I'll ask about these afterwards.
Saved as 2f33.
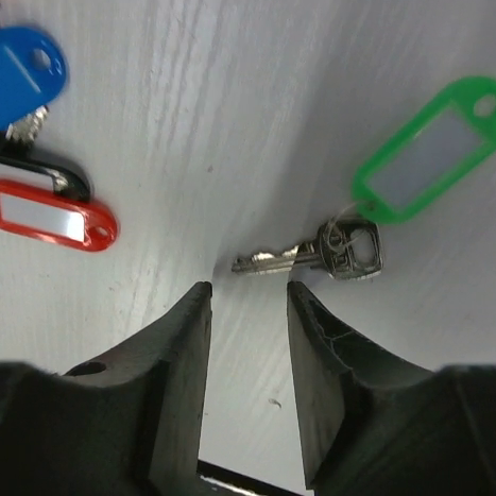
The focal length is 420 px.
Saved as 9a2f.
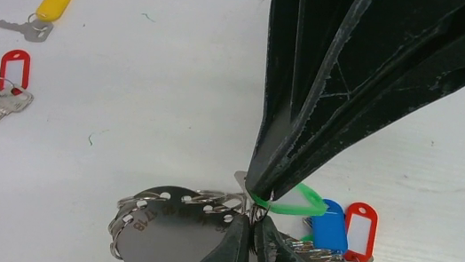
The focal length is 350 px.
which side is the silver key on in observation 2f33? right
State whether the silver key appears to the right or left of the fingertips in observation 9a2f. left
